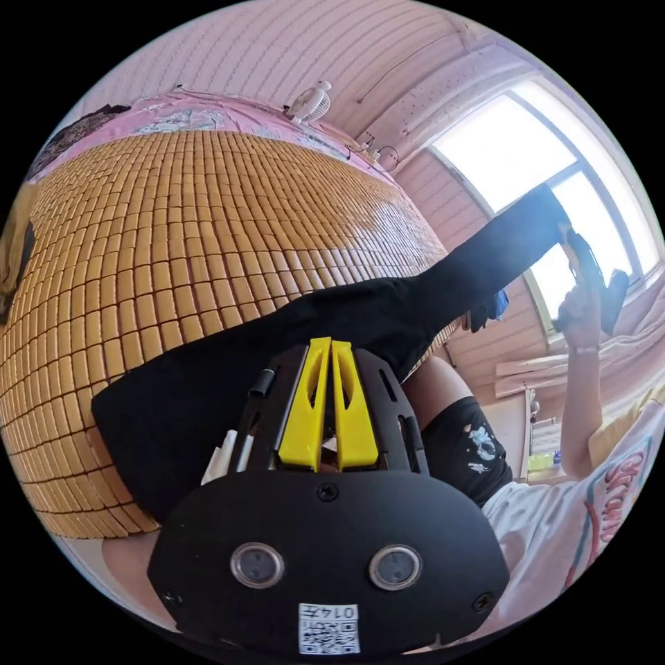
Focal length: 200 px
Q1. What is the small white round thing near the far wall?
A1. An electric fan

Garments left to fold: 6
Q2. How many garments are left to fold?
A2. 6 garments

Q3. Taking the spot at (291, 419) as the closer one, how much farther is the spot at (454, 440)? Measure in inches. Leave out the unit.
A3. 8.1

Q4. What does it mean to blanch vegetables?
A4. Boil briefly, then chill in ice water

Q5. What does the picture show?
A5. A gripper with yellow jaws is near a black garment on a tan tiled mat, with a person in a white top and a bright window to the right.

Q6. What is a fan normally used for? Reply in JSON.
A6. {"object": "fan", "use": "moving air to cool people or a room"}

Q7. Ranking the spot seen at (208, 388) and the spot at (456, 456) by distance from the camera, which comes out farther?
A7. spot at (456, 456)

